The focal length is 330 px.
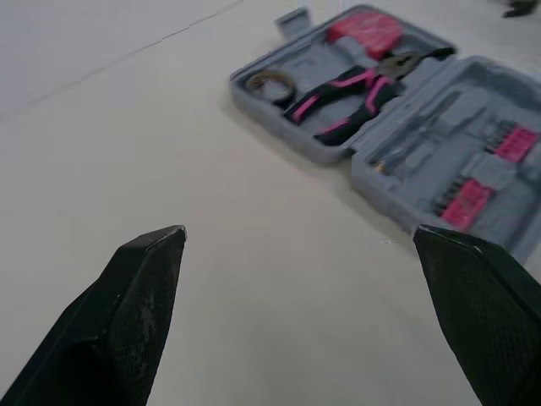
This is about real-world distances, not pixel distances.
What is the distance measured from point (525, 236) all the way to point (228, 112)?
0.745 feet

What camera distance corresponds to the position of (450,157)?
0.245 meters

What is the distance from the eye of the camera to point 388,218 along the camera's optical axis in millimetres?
224

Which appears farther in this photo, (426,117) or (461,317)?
(426,117)

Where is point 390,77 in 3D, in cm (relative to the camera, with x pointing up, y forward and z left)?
(10.7, 27.9, -10.0)

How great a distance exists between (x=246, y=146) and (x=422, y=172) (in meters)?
0.129

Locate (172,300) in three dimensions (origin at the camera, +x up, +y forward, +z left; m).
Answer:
(-0.026, 0.089, 0.027)

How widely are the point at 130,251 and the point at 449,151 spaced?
245 millimetres

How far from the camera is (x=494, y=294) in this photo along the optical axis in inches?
2.57

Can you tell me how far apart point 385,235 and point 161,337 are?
17.0 cm

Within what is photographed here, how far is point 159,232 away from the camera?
0.294ft

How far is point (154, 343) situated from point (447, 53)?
342 millimetres

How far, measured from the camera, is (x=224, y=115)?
0.272 meters

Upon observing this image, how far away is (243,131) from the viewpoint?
26.3 centimetres

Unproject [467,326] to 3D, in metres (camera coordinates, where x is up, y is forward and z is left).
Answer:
(-0.027, 0.075, -0.044)

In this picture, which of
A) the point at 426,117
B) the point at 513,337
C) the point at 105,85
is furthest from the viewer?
the point at 105,85

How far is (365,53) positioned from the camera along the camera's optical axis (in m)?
0.304

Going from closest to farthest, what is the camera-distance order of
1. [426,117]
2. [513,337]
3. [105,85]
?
[513,337], [426,117], [105,85]

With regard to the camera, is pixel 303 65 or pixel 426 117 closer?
pixel 426 117

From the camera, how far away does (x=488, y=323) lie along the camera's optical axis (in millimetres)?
67

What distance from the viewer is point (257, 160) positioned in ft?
0.808

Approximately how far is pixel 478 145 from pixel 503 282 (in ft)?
0.764
